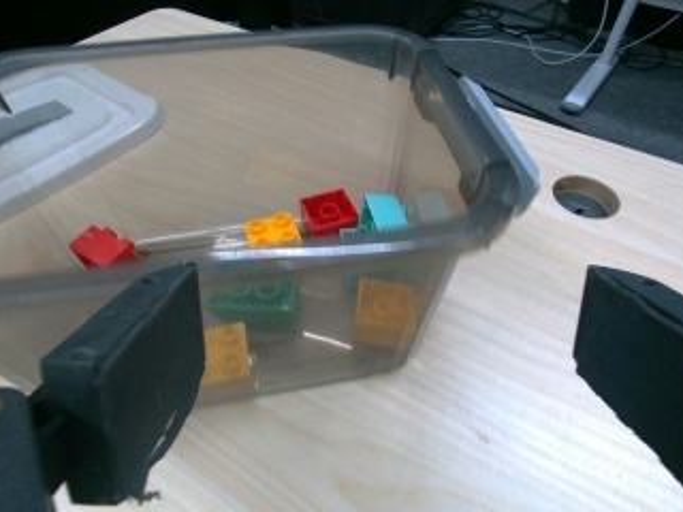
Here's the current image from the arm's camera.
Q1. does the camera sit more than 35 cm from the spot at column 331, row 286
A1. no

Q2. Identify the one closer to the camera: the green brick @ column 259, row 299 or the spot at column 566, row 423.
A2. the green brick @ column 259, row 299

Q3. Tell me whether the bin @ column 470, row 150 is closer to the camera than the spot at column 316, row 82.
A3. yes

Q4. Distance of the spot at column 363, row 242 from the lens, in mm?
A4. 147 mm

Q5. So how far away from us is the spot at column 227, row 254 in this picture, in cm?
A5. 14.3 cm

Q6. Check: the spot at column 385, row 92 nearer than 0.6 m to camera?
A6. yes

